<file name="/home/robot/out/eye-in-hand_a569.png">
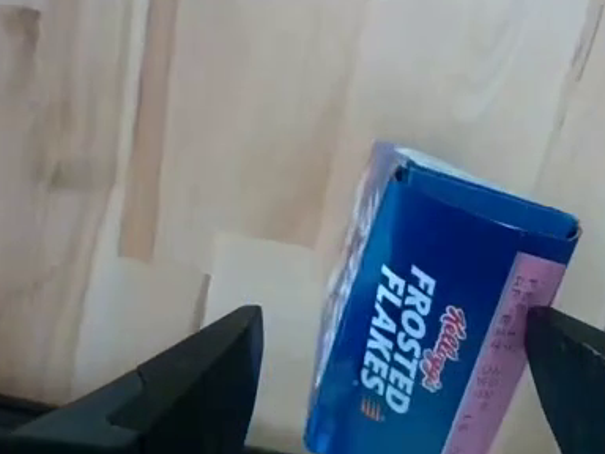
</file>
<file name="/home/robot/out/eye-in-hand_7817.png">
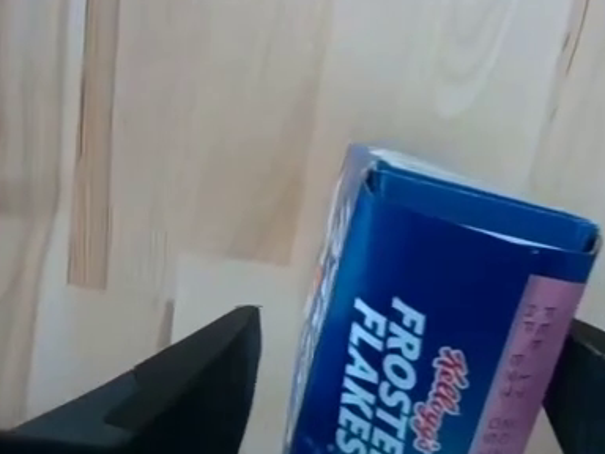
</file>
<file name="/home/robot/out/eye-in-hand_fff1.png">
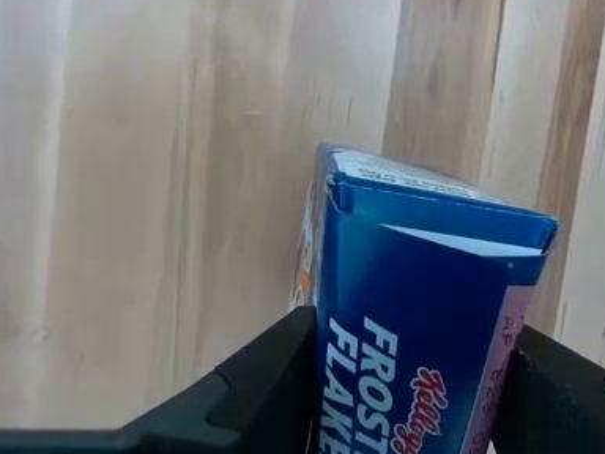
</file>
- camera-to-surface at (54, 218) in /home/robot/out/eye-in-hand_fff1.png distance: 9.0 inches
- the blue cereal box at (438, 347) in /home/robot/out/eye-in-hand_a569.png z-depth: 4.3 inches
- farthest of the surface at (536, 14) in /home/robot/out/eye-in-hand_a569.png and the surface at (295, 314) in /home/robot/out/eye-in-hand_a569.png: The surface at (295, 314) in /home/robot/out/eye-in-hand_a569.png
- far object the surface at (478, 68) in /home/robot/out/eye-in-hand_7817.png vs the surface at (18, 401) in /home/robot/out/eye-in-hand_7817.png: The surface at (18, 401) in /home/robot/out/eye-in-hand_7817.png
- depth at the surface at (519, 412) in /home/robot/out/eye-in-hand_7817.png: 3.3 inches
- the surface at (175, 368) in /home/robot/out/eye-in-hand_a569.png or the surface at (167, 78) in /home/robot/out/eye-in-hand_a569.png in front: The surface at (175, 368) in /home/robot/out/eye-in-hand_a569.png
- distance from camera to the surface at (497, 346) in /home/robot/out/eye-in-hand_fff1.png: 3.0 inches
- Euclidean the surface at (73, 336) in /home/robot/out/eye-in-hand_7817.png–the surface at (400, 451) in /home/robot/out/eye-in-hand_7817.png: 7.0 inches
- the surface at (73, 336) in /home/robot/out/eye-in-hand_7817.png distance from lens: 8.7 inches
